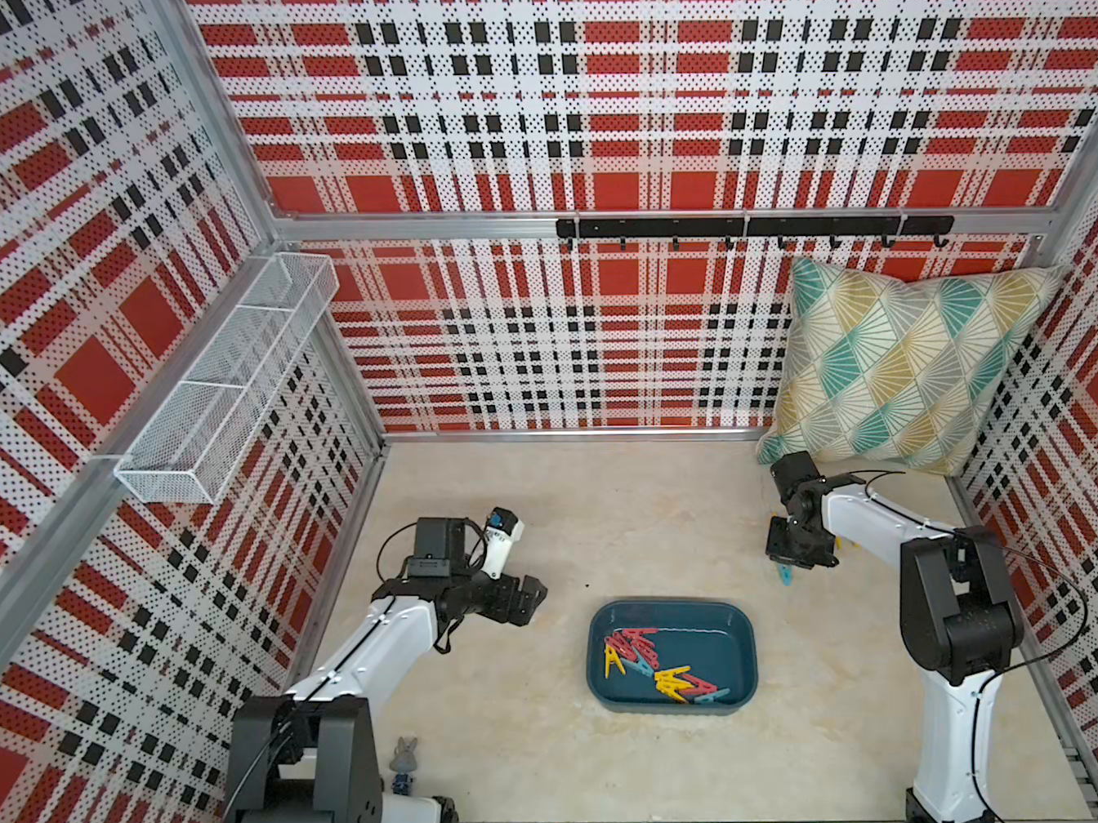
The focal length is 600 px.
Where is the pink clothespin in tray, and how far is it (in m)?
(631, 642), 0.934 m
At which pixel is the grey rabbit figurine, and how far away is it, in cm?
(403, 761), 81.4 cm
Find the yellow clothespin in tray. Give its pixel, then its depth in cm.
(669, 682), 89.7 cm
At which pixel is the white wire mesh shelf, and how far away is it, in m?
(194, 443), 0.705 m
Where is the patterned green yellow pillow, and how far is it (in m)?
(885, 372), 0.964 m
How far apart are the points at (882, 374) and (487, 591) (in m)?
0.698
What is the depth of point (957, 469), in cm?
116.3
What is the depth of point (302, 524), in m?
1.023
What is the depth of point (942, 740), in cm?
61.5
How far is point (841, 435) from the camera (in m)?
1.060
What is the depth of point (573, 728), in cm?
86.4
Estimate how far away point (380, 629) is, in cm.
56.2
